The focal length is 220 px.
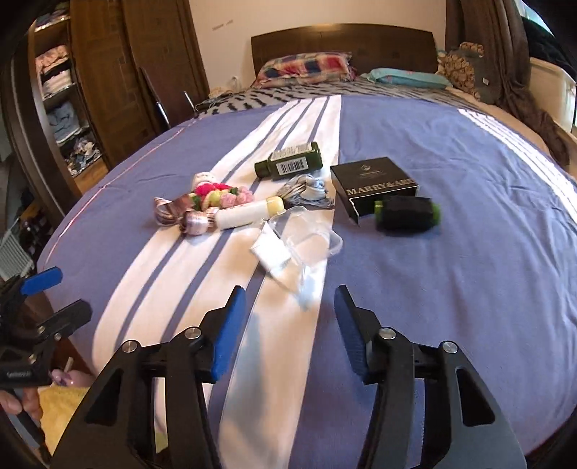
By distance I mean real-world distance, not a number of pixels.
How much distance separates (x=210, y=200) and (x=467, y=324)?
0.251 m

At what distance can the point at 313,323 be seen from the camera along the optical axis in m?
0.123

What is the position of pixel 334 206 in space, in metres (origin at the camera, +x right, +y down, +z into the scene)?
(0.044, -0.029, 0.203)

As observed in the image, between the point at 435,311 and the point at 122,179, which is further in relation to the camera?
the point at 122,179

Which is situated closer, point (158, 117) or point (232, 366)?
point (232, 366)

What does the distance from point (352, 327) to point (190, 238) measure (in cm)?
18.3

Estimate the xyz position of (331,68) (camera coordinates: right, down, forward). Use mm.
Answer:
(266, -1039, 1057)

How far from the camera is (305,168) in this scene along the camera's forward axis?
248mm

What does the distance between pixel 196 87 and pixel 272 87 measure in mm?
902

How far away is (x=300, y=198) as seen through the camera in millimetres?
208

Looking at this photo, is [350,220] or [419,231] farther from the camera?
[350,220]

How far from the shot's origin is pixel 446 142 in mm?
304

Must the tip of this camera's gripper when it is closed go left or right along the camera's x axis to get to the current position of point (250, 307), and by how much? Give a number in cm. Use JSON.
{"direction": "left", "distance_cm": 2.6}

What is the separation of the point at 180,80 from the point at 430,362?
209.0 centimetres

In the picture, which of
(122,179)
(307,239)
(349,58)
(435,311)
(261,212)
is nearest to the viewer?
(435,311)

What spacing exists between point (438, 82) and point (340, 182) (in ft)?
4.760

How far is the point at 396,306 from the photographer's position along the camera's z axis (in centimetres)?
12.0

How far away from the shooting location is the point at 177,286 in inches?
6.52

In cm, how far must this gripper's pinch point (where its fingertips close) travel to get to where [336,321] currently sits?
3.1

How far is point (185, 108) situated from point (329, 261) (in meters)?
1.875

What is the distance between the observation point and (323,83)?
1110 millimetres

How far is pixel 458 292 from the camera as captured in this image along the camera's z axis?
0.112 m

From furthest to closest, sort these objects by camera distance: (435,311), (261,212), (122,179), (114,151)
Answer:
(114,151) > (122,179) > (261,212) > (435,311)

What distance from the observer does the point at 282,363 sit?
0.109 m

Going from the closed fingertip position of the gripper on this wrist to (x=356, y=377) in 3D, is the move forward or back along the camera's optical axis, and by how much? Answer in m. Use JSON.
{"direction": "back", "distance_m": 0.033}

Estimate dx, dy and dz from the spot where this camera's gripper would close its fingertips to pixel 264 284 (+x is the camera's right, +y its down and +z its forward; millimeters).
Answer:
(-17, -4, 22)

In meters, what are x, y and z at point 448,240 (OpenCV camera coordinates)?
(0.128, 0.002, 0.144)
